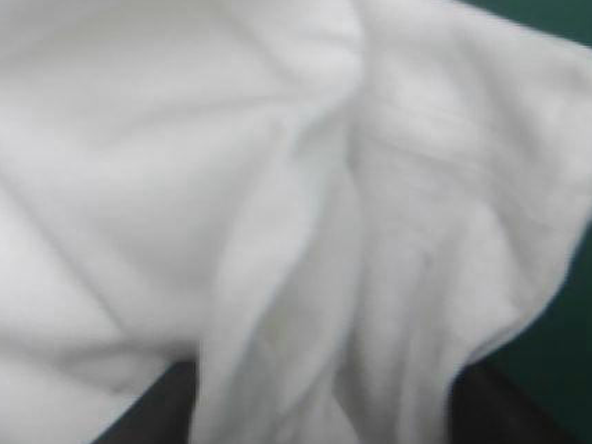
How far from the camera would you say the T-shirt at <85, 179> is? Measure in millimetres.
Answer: 113 mm
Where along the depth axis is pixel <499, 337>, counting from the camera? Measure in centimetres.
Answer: 11 cm
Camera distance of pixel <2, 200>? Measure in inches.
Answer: 5 in
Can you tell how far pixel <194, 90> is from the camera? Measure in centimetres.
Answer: 11 cm
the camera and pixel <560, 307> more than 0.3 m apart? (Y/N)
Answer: N
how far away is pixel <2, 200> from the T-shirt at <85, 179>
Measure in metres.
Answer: 0.02 m
